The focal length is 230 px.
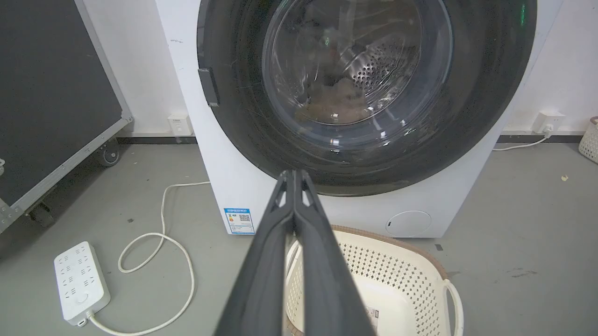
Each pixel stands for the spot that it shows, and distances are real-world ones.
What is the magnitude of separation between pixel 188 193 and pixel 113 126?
1.633ft

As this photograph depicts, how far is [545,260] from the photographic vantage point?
0.586m

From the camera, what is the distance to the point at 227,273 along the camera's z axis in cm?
60.4

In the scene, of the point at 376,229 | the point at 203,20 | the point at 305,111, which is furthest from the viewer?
the point at 376,229

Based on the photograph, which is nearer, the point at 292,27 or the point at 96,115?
the point at 292,27

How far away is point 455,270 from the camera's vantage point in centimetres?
58.6

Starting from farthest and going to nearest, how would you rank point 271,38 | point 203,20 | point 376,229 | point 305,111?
point 376,229 → point 305,111 → point 271,38 → point 203,20

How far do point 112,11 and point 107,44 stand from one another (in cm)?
13.4

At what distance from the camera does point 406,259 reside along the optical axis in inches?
19.42

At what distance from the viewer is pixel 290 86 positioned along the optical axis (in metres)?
0.430

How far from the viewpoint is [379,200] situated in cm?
55.4

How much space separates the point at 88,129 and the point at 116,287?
0.630 meters

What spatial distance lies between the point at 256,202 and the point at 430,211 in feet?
1.435

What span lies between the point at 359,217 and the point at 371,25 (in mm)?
433

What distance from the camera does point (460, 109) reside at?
0.359m

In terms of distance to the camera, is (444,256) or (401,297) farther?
(444,256)

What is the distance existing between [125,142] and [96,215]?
509mm

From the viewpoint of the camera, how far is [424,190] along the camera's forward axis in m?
0.526

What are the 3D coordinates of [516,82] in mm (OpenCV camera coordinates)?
(323, -120, 322)

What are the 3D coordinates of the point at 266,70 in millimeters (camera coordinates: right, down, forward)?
(-56, -163, 401)

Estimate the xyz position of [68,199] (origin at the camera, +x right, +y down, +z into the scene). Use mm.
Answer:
(-915, 145, 869)

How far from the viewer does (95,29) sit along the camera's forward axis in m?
0.854
